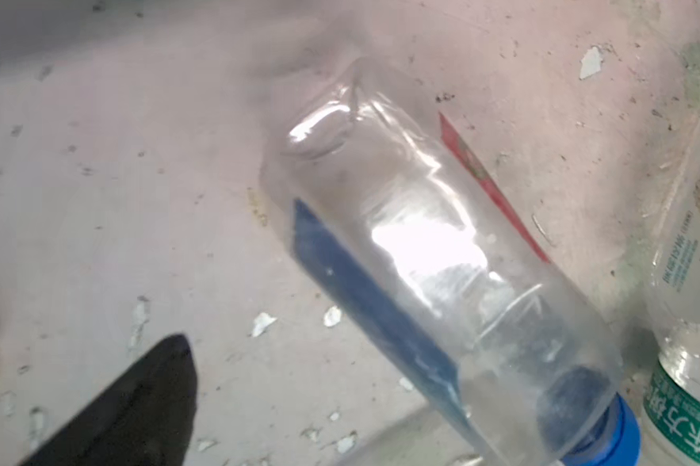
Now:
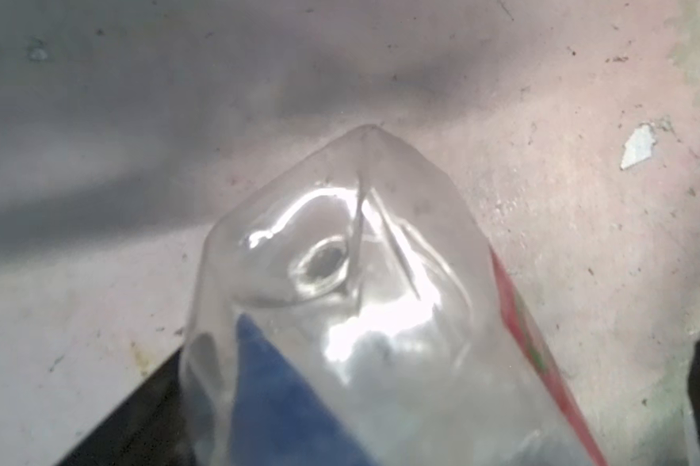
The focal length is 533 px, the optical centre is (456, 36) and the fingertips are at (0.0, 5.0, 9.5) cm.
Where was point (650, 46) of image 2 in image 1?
out of view
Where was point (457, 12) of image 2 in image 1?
out of view
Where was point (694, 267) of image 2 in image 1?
[640, 161]
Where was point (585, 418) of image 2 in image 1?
[568, 278]
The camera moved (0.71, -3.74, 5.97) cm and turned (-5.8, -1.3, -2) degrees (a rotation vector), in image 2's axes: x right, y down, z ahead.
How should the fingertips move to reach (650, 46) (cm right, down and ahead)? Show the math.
Same point in image 1: out of view, so can't triangulate
Estimated depth ≈ 13.9 cm
Right of the camera = (x - centre x) * depth / focal length = (650 - 456) * 13.9 / 533 = 5.1 cm
Down from the camera = (y - centre y) * depth / focal length = (46 - 36) * 13.9 / 533 = 0.3 cm
Offset = (right, down, depth) - fingertips = (5.1, 0.3, 13.9) - (0.0, 5.0, 9.5) = (5.1, -4.7, 4.4) cm
Between the fingers? no
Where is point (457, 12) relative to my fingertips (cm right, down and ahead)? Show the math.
Same point in image 1: out of view, so can't triangulate
Estimated depth ≈ 12.1 cm
Right of the camera = (x - centre x) * depth / focal length = (457 - 456) * 12.1 / 533 = 0.0 cm
Down from the camera = (y - centre y) * depth / focal length = (12 - 36) * 12.1 / 533 = -0.5 cm
Offset = (right, down, depth) - fingertips = (0.0, -0.5, 12.1) - (0.0, 5.0, 9.5) = (0.0, -5.5, 2.6) cm
Between the fingers? no
